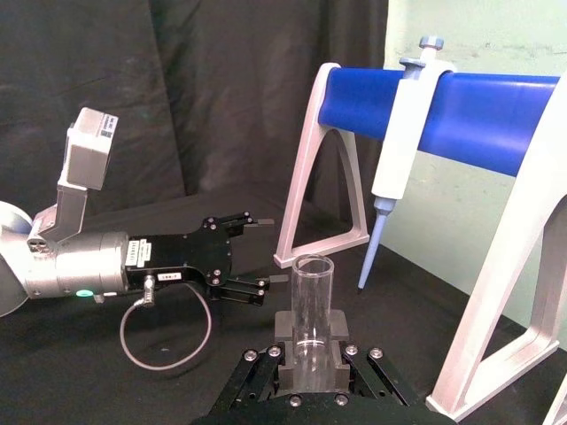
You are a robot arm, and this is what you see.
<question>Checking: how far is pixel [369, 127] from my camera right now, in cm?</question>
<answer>37.4 centimetres</answer>
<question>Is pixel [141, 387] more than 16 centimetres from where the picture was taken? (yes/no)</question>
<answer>Yes</answer>
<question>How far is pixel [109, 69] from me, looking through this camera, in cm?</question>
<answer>59.8 centimetres</answer>
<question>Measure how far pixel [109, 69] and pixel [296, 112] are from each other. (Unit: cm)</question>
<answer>38.2 centimetres</answer>
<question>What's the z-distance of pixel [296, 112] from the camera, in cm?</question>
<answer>78.9 centimetres</answer>
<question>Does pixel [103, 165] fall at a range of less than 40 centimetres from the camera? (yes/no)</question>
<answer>Yes</answer>
